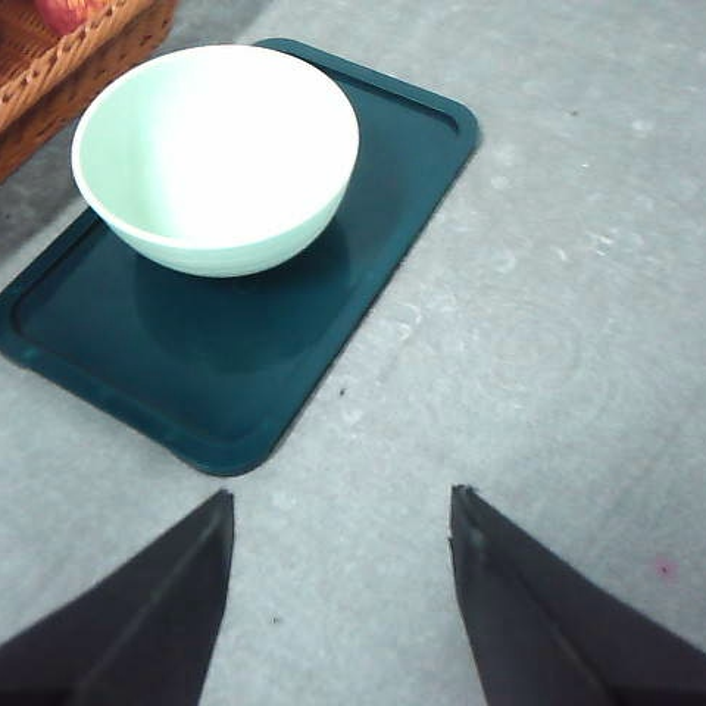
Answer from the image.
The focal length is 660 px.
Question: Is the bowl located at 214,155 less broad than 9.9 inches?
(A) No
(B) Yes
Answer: B

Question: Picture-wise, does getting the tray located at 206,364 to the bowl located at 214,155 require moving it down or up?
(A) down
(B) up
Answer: B

